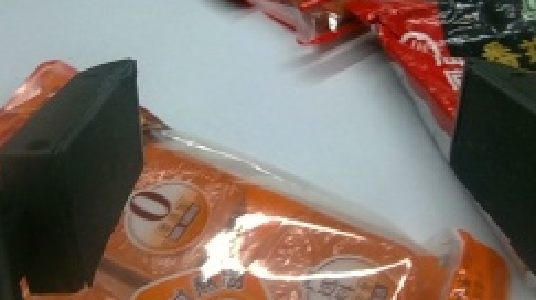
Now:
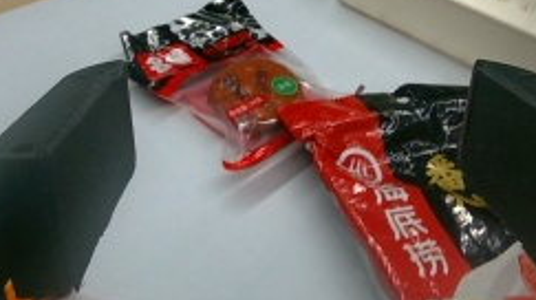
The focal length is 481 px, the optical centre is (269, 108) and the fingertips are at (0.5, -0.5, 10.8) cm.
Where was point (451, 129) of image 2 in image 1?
[508, 21]
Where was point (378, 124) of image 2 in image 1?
[438, 12]
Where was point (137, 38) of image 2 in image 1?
out of view
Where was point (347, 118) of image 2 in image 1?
[408, 6]
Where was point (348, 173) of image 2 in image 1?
[409, 48]
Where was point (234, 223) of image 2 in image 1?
[308, 92]
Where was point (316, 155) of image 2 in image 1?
[380, 34]
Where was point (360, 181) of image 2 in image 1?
[421, 53]
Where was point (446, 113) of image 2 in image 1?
[503, 8]
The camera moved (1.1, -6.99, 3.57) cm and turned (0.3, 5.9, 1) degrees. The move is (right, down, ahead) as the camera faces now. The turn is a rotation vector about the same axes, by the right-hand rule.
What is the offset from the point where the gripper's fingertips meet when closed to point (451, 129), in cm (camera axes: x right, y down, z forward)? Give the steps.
In image 1: (508, 21)
Lens distortion: small
Without the rotation = (508, 21) rotated by (-0.3, -5.9, -1) degrees = (447, 24)
Shift in y = 24 − 129 = -105 px
Pixels from centre = 24 − 108 = -84 px
Depth = (focal length × move down − pixels from centre × move ahead) / shift = (481 × (-6.99) − (-84) × 3.57) / (-105) = (-3362.19 − (-299.88)) / (-105) = -3062.31 / (-105) = 29.2 cm
Right of the camera = (x − centre x) × depth / focal length = (451 − 269) × 29.2 / 481 = 11.0 cm
Down from the camera = (y − centre y) × depth / focal length = (129 − 108) × 29.2 / 481 = 1.3 cm
Offset = (right, down, depth) − fingertips = (11.0, 1.3, 29.2) − (0.5, -0.5, 10.8) = (10.5, 1.8, 18.4) cm
Between the fingers? no
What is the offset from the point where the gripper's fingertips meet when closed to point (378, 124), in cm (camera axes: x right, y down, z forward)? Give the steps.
In image 1: (438, 12)
Lens distortion: small
Without the rotation = (438, 12) rotated by (-0.3, -5.9, -1) degrees = (382, 15)
Shift in y = 15 − 124 = -109 px
Pixels from centre = 15 − 108 = -93 px
Depth = (focal length × move down − pixels from centre × move ahead) / shift = (481 × (-6.99) − (-93) × 3.57) / (-109) = (-3362.19 − (-332.01)) / (-109) = -3030.18 / (-109) = 27.8 cm
Right of the camera = (x − centre x) × depth / focal length = (378 − 269) × 27.8 / 481 = 6.3 cm
Down from the camera = (y − centre y) × depth / focal length = (124 − 108) × 27.8 / 481 = 0.9 cm
Offset = (right, down, depth) − fingertips = (6.3, 0.9, 27.8) − (0.5, -0.5, 10.8) = (5.8, 1.4, 17.0) cm
Between the fingers? no
